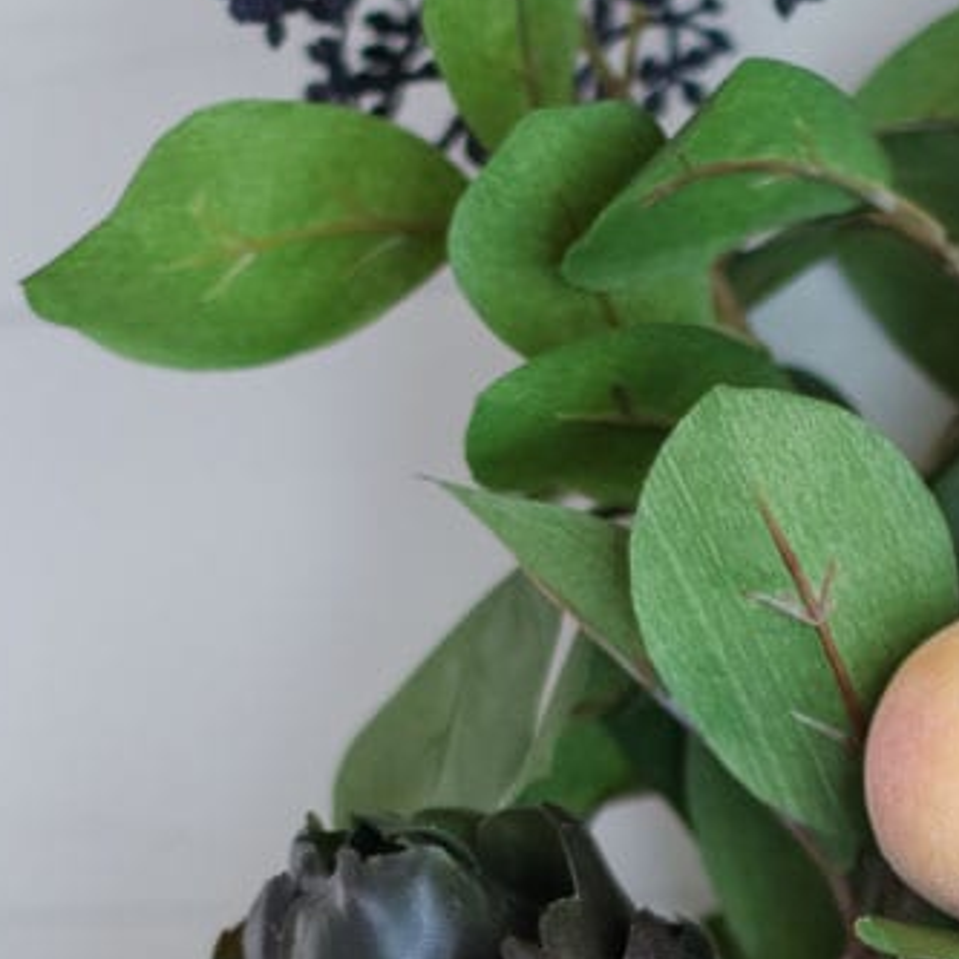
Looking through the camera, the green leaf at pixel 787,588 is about 0.59 metres away.
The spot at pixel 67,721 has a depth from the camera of 0.72 metres.
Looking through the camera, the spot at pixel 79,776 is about 0.72 metres away.
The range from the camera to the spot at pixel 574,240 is 0.63 metres.
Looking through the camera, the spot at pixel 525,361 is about 0.64 metres away.
